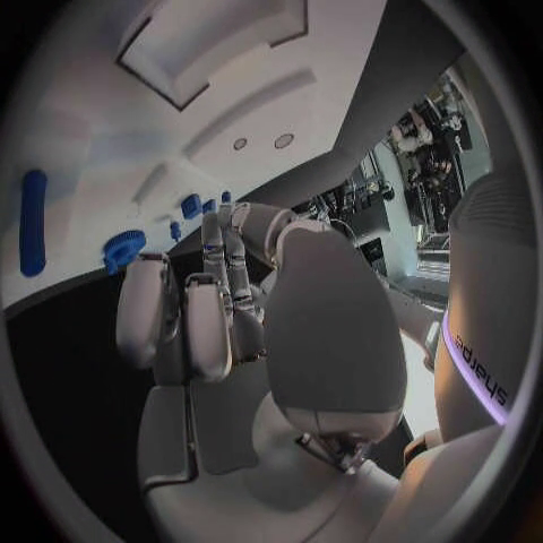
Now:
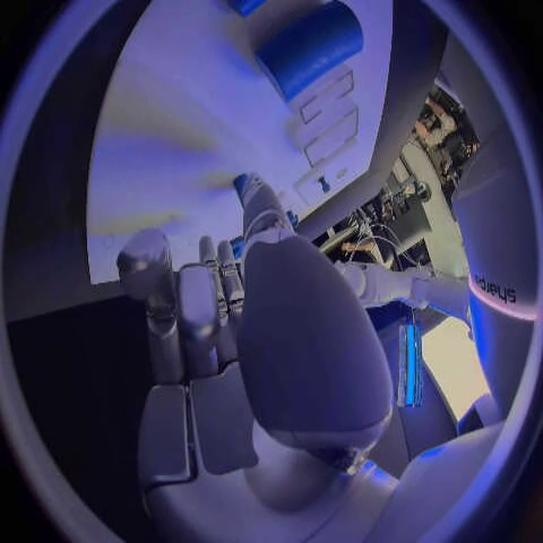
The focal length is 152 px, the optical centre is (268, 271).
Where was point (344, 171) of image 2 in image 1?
[291, 137]
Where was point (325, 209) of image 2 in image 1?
[268, 192]
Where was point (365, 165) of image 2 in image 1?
[331, 141]
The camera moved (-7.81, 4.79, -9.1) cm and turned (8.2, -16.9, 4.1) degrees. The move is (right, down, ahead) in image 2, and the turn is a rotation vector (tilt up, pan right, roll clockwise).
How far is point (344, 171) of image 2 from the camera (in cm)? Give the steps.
Same point in image 1: (291, 137)
Lens distortion: too large to triangulate
Estimated depth ≈ 23.4 cm
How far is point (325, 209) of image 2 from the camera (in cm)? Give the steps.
Same point in image 1: (268, 192)
Lens distortion: too large to triangulate
Estimated depth ≈ 39.9 cm
